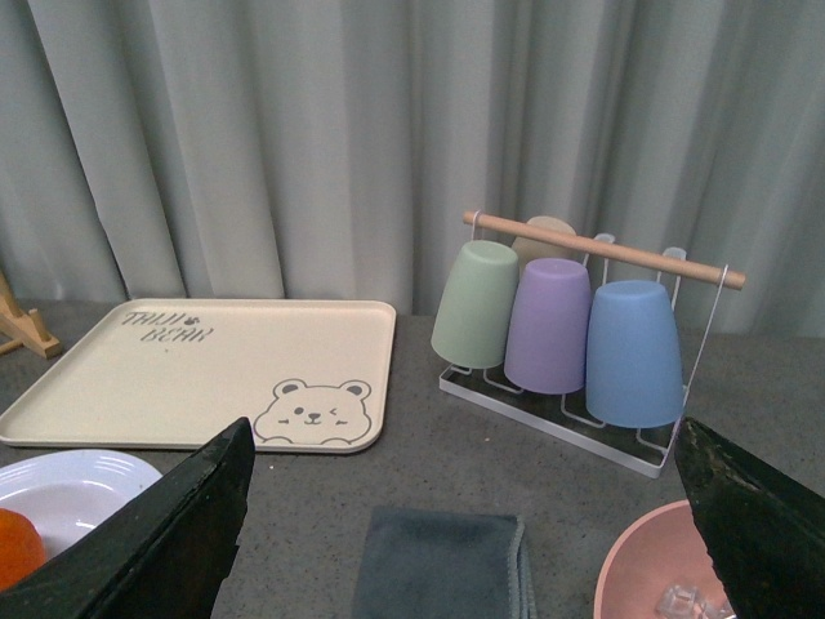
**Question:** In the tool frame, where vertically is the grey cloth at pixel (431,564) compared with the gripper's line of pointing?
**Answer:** 26.7 cm down

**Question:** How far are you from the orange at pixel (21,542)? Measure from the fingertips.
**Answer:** 40.0 cm

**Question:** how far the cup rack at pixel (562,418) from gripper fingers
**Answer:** 42.1 cm

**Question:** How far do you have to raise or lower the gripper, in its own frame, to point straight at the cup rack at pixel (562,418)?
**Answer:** 26.2 cm down

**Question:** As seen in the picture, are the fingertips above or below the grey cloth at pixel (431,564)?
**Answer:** above

